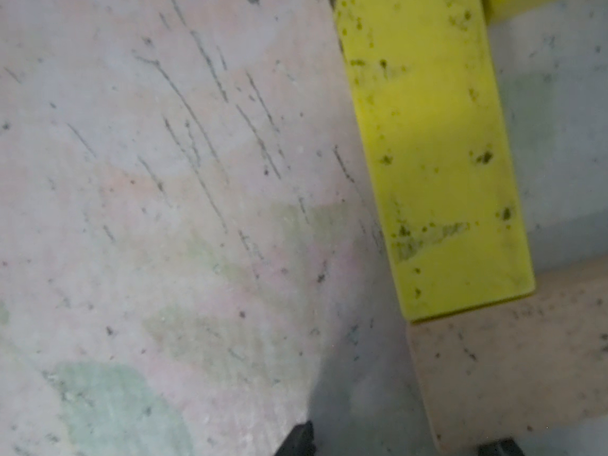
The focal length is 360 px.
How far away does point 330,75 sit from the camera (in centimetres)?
9.0

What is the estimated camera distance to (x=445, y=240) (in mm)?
72

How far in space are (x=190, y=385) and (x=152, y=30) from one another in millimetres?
88

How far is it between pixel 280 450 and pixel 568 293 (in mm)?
73

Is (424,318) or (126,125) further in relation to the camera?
(126,125)

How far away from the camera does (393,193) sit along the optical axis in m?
0.074

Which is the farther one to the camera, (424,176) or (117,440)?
(117,440)

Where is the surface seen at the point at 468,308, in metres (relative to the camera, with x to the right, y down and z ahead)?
(0.037, 0.017, 0.074)

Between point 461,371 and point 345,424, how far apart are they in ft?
0.125

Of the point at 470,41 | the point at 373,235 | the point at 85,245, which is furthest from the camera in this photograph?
the point at 85,245

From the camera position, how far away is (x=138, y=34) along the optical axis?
0.339 feet

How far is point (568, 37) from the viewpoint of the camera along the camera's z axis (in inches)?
2.78

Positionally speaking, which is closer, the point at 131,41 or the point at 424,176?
the point at 424,176

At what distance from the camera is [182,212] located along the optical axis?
0.105 metres

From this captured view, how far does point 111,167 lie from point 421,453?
0.359 ft

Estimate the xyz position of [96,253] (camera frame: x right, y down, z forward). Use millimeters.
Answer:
(-54, 7, 113)

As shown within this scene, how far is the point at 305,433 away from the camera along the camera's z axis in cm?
9.0

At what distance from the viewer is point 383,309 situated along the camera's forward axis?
0.092 m

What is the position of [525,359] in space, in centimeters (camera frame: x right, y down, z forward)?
(5.0, 2.8, 7.1)

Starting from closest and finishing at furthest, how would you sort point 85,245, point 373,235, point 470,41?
point 470,41, point 373,235, point 85,245

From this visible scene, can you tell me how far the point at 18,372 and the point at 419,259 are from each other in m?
0.121

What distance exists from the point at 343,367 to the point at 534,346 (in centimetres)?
4.9

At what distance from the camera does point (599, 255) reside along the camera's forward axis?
7.4cm
